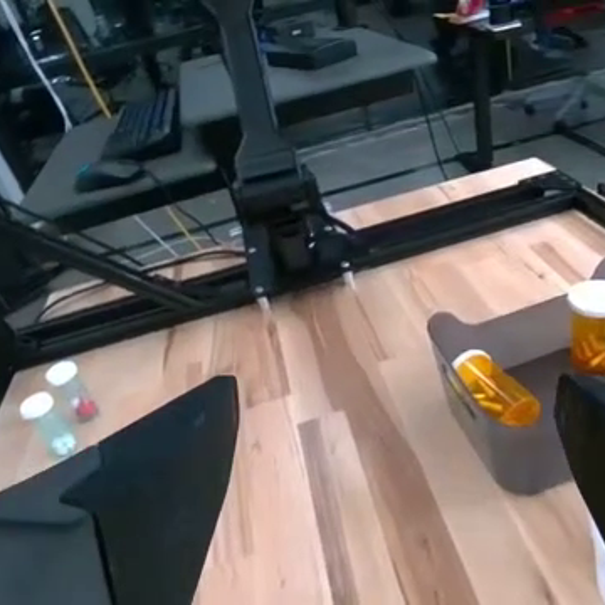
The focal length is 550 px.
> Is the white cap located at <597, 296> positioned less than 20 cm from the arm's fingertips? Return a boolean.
false
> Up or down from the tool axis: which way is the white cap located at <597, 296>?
down
